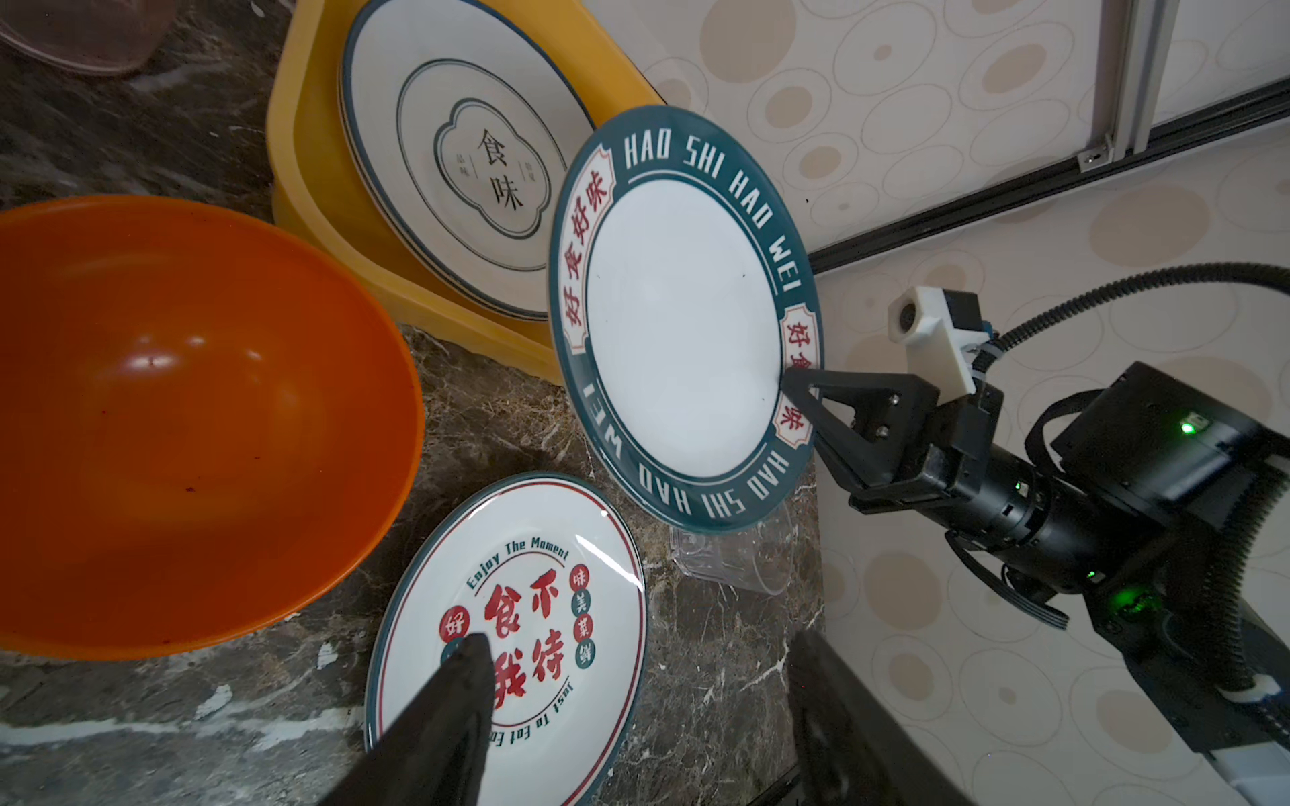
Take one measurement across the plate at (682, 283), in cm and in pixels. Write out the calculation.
Physical size ≈ 18.7 cm
Edges: (667, 107), (705, 531)
Size in the image = √((705 - 667)² + (531 - 107)²) = 426 px
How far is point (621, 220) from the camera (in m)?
0.21
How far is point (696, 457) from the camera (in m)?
0.23
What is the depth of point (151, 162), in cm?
19.3
